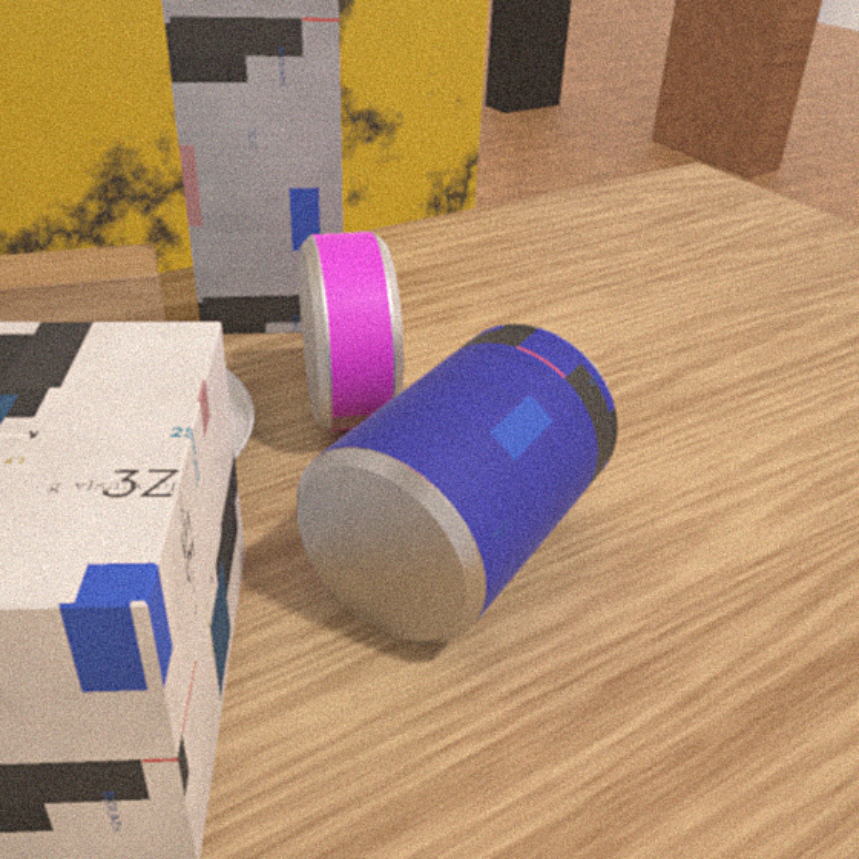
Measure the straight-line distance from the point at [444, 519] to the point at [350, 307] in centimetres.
12.4

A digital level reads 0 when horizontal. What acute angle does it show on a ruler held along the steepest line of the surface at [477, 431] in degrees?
23

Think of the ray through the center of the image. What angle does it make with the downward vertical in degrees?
56

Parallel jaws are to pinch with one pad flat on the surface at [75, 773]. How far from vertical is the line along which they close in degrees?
90

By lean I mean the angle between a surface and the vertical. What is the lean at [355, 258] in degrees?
73

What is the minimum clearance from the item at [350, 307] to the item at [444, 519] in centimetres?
1.5

